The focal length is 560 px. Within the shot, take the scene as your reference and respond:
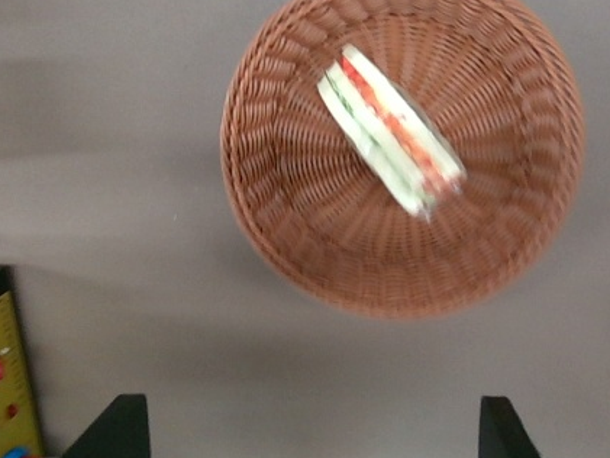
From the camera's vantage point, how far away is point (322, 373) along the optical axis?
58.6cm

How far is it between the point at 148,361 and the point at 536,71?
0.47 metres

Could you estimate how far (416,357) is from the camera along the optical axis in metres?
0.57

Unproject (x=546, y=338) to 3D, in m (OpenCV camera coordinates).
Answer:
(0.244, 0.111, 0.546)

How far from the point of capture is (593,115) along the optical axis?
1.560ft

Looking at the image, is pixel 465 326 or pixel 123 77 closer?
pixel 123 77

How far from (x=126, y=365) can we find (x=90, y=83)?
28.7 centimetres

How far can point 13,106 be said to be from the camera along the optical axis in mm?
533

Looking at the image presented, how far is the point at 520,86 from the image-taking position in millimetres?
457

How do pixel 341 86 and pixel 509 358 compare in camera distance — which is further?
pixel 509 358

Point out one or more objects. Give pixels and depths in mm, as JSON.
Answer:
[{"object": "sandwich", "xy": [391, 147], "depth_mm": 404}]

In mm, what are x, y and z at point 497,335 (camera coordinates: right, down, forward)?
(194, 107, 551)

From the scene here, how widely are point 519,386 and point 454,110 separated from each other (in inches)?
11.69

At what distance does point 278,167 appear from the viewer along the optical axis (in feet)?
1.69

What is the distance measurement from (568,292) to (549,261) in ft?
0.13

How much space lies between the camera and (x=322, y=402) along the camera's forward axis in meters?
0.60

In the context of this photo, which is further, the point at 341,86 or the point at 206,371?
the point at 206,371

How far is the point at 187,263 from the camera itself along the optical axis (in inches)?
22.17
